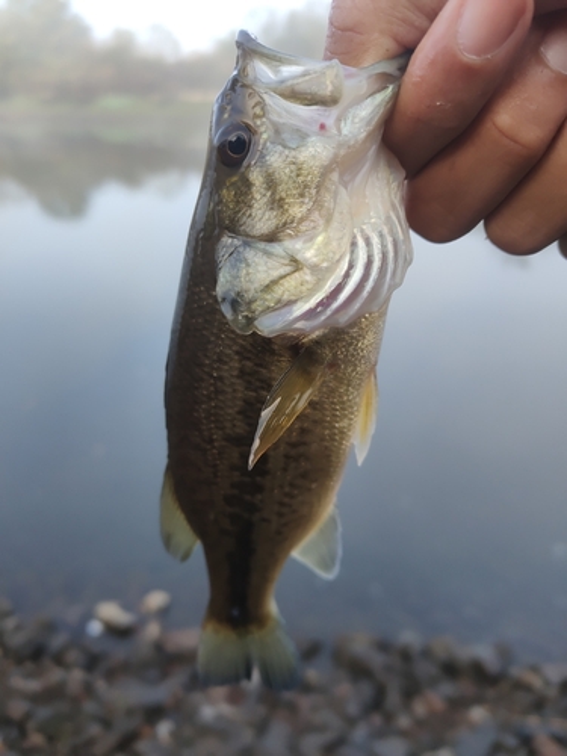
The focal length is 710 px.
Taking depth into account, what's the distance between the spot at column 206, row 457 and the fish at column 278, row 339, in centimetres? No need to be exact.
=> 4 cm.
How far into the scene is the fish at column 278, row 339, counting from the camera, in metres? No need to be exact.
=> 0.17 m.
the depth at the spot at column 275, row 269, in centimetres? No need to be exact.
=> 17 cm.
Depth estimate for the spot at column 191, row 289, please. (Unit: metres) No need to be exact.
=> 0.18 m.
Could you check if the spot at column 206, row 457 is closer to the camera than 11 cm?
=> Nope.
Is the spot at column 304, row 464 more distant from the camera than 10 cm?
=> Yep.
